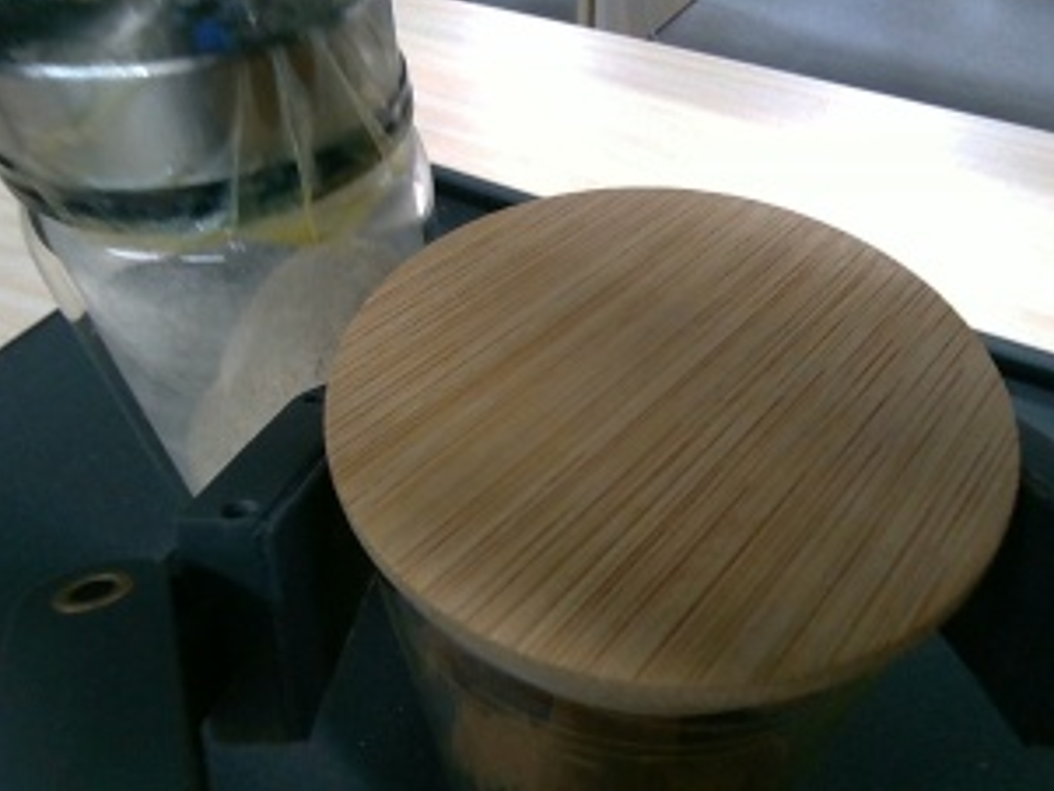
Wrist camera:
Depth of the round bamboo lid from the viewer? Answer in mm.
approx. 72mm
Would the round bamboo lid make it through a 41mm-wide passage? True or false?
false
